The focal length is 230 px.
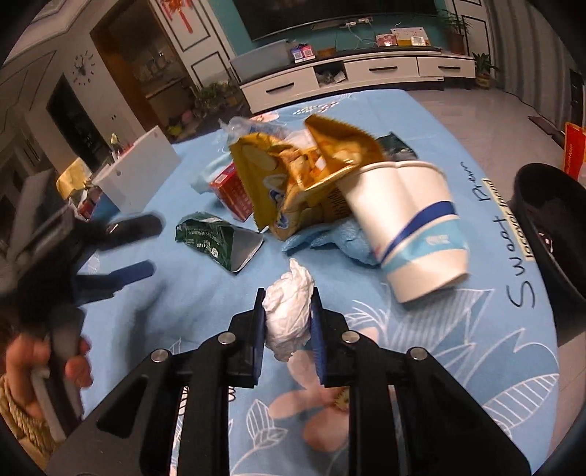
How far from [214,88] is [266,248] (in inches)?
77.91

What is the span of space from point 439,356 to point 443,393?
3.33 inches

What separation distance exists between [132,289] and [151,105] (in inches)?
116.29

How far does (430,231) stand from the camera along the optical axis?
0.378 feet

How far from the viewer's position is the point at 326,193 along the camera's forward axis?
0.151m

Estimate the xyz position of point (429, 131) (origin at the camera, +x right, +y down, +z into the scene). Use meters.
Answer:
(0.199, -0.152, 0.253)

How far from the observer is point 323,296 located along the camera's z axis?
167 mm

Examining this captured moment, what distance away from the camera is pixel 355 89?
4.781 feet

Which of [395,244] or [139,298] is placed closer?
[395,244]

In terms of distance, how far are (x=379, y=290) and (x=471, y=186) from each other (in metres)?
0.154

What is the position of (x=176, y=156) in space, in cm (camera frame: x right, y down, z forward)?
(-28.4, -20.2, 48.3)

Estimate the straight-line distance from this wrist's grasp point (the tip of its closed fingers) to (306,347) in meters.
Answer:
0.045

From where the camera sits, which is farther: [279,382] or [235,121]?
[235,121]

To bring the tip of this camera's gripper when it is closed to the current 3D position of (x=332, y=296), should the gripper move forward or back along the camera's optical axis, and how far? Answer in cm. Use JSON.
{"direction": "forward", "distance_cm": 3.5}

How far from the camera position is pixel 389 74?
4.165ft

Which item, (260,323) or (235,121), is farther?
(235,121)

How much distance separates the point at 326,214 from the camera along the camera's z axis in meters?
0.171

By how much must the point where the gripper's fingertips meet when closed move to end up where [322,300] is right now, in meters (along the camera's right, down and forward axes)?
(0.023, 0.011, 0.036)

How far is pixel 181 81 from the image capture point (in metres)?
2.649

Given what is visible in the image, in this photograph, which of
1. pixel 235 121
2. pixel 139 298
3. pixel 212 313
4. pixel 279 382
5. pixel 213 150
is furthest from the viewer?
pixel 213 150

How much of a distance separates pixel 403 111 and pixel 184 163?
481 mm

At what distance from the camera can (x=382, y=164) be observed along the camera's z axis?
5.02 inches

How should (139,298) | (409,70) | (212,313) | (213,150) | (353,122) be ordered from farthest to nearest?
(409,70) → (213,150) → (353,122) → (139,298) → (212,313)

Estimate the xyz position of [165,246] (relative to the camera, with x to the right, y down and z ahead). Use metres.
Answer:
(-0.176, 0.012, 0.284)

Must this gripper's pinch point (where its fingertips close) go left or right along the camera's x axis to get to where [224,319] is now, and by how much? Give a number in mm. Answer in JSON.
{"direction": "left", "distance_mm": 59}

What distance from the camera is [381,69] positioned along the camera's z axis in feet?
4.101

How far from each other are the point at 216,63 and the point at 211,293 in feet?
7.157
